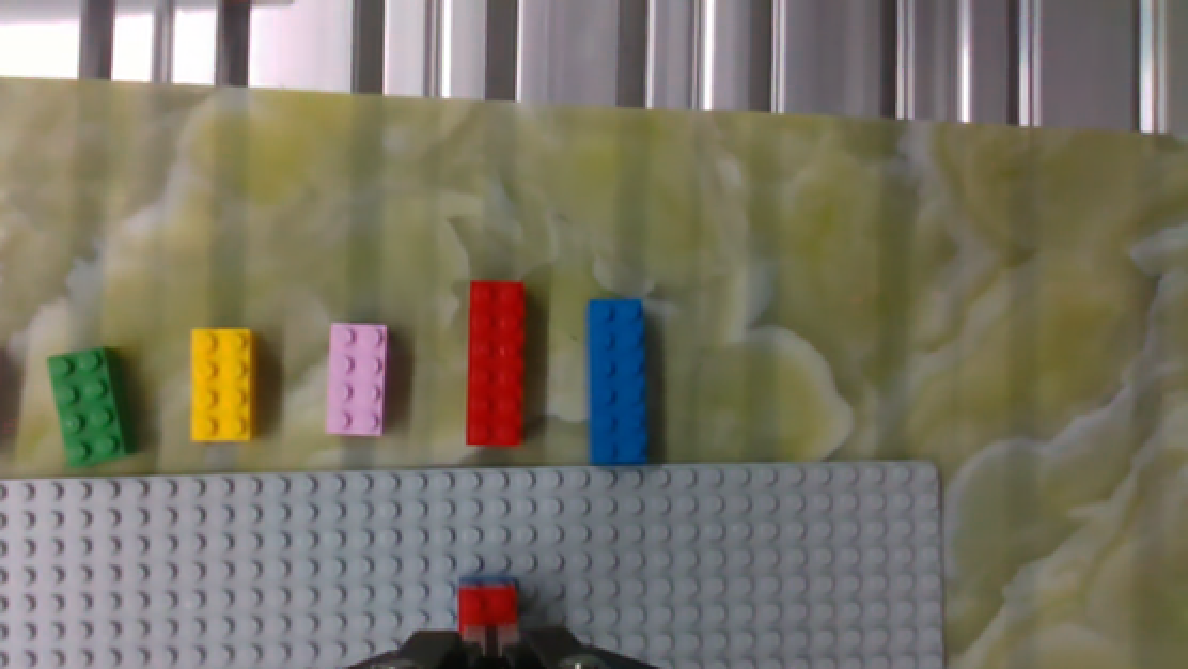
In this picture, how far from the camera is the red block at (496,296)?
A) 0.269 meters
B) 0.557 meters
A) 0.269 meters
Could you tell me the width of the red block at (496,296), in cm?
1.5 centimeters
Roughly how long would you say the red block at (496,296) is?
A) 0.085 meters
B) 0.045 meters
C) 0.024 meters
B) 0.045 meters
